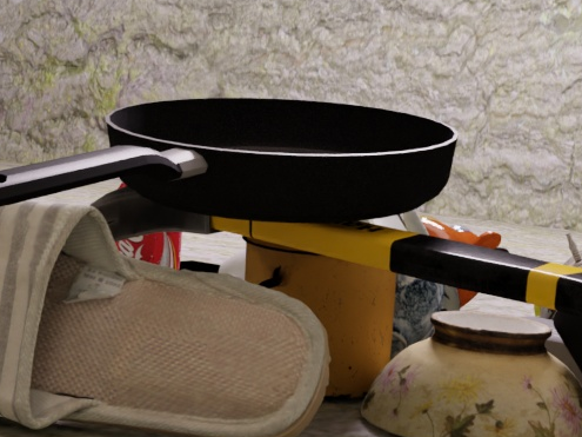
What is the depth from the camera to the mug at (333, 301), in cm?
68.0
